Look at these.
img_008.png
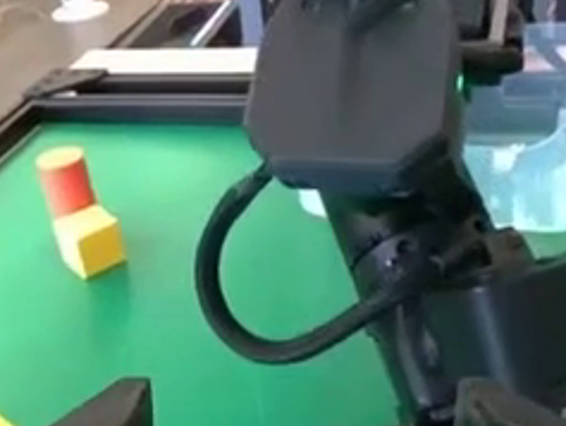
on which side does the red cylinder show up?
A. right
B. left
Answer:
B.
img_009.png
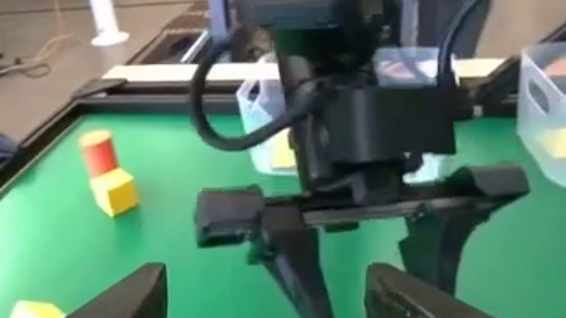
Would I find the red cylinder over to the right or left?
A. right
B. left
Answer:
B.
